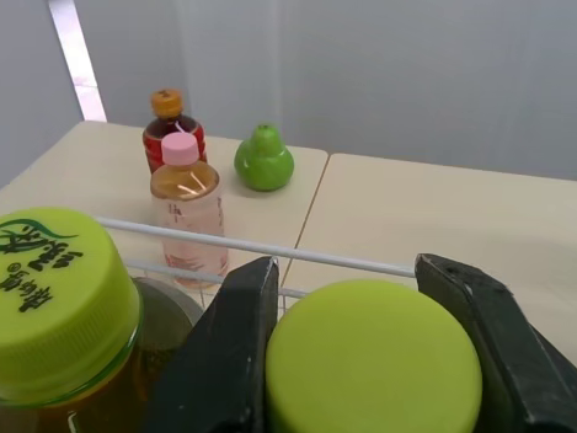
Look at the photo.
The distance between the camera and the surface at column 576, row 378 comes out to 6.0 cm.
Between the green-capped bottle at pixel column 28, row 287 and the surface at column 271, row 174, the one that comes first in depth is the green-capped bottle at pixel column 28, row 287.
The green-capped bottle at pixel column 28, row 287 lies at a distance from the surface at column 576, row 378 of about 8.0 cm.
